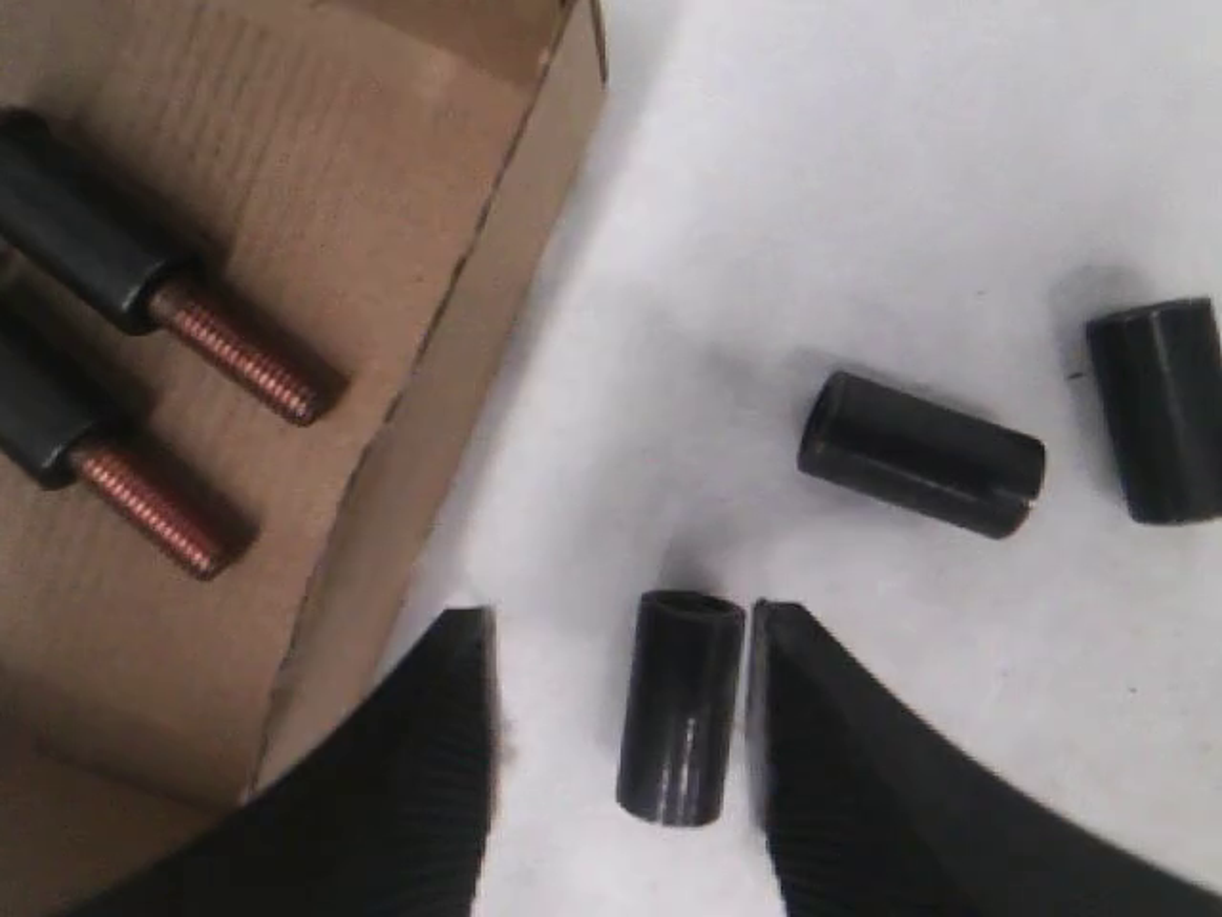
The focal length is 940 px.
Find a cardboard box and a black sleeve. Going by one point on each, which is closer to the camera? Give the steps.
Cardboard box: at (411, 411), depth ≈ 12.3 cm
Black sleeve: at (682, 707), depth ≈ 14.9 cm
Comparison: 12.3 < 14.9
Closer: cardboard box
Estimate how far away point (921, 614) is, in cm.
16.3
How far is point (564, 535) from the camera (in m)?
0.164
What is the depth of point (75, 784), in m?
0.164
